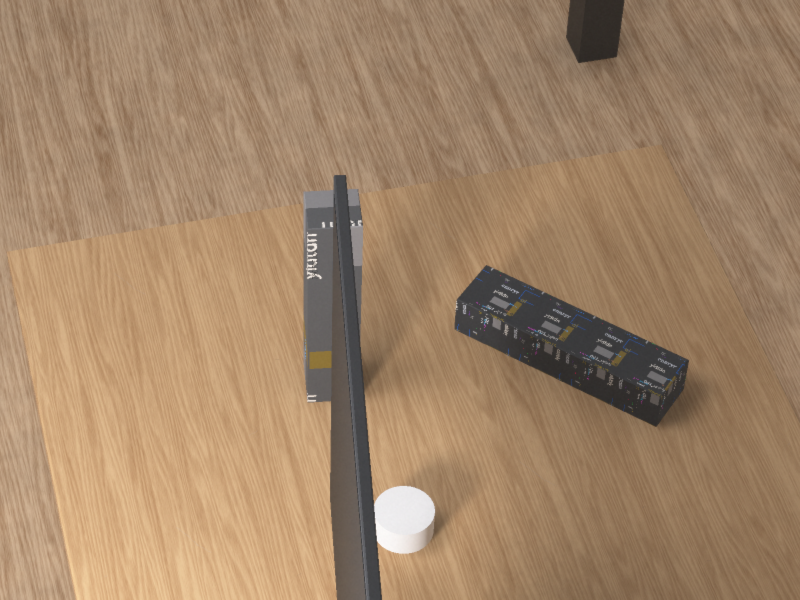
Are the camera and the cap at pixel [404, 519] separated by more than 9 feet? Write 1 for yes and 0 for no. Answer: 0
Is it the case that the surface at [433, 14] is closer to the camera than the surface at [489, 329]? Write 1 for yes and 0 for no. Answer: 0
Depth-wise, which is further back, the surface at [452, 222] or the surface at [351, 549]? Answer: The surface at [452, 222].
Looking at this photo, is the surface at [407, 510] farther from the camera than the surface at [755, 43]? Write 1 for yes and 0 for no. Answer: 0
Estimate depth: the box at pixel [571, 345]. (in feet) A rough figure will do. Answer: 6 feet.
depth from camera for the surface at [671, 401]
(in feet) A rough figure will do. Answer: 6 feet.
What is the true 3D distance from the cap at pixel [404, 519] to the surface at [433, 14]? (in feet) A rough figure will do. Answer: 6 feet.
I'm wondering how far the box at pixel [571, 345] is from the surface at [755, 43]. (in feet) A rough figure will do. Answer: 6 feet.
